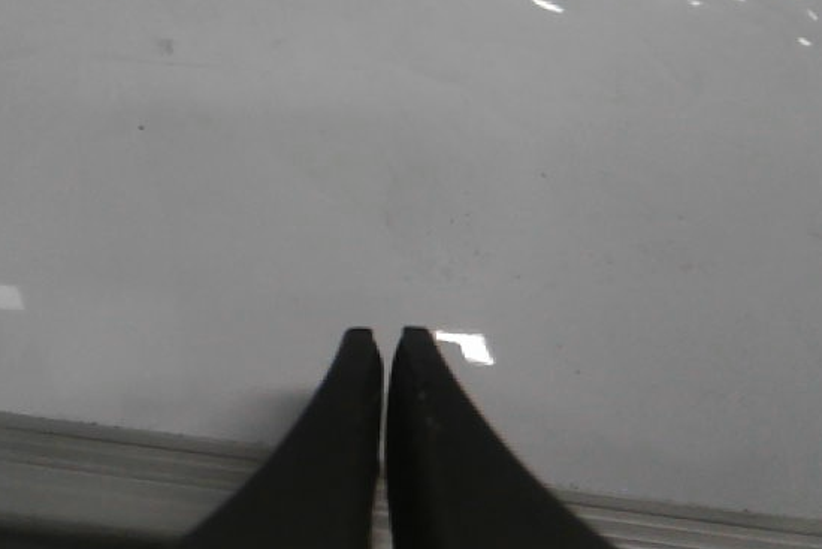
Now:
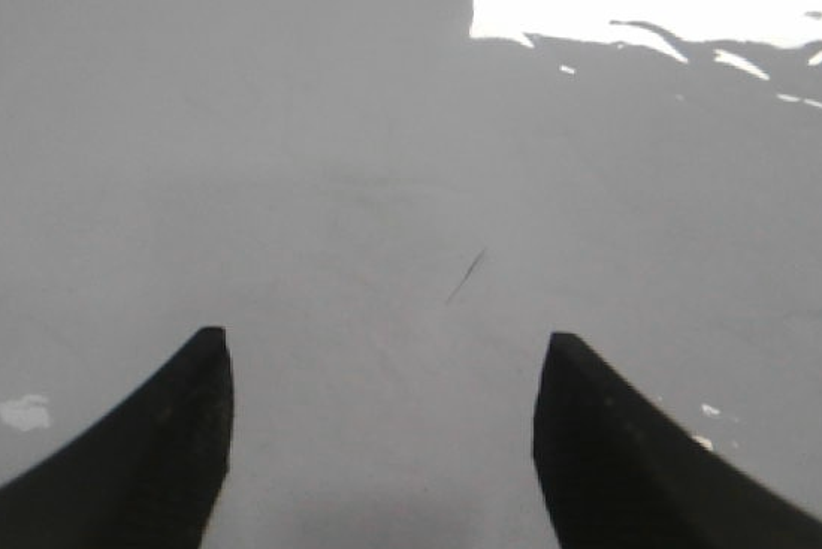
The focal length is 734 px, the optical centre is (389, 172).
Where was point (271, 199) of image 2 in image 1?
out of view
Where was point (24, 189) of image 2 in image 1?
out of view
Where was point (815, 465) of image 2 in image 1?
out of view
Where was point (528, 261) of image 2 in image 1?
out of view
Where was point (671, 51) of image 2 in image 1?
out of view
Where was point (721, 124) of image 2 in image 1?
out of view
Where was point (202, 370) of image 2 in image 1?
on the gripper
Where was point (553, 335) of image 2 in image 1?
on the gripper
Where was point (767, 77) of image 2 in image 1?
out of view
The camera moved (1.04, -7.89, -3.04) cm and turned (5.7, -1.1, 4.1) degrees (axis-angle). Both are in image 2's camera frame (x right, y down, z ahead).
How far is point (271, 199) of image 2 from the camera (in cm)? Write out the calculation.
In image 1: out of view, so can't triangulate
Estimated depth: about 19.5 cm
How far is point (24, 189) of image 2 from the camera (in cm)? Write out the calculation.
In image 1: out of view, so can't triangulate
Estimated depth: about 19.8 cm
